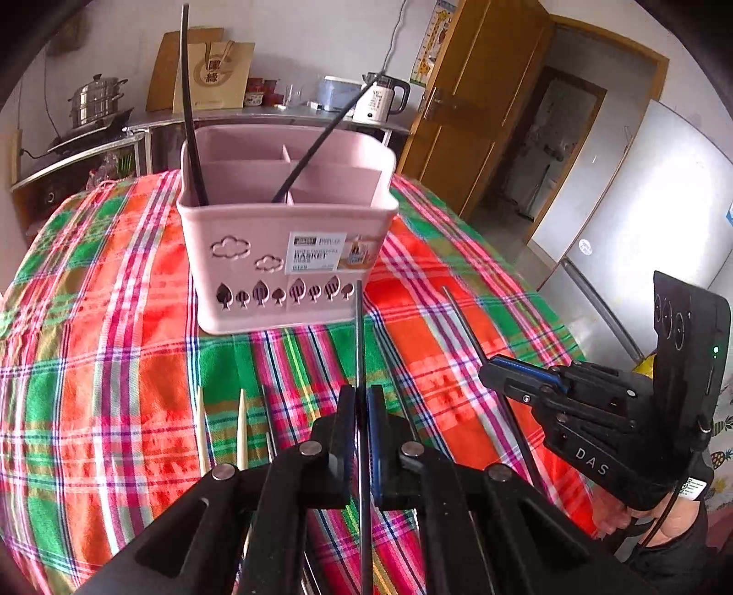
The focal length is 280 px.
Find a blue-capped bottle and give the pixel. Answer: I don't see any blue-capped bottle in this image.
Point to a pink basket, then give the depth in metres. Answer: (284,256), 0.178 m
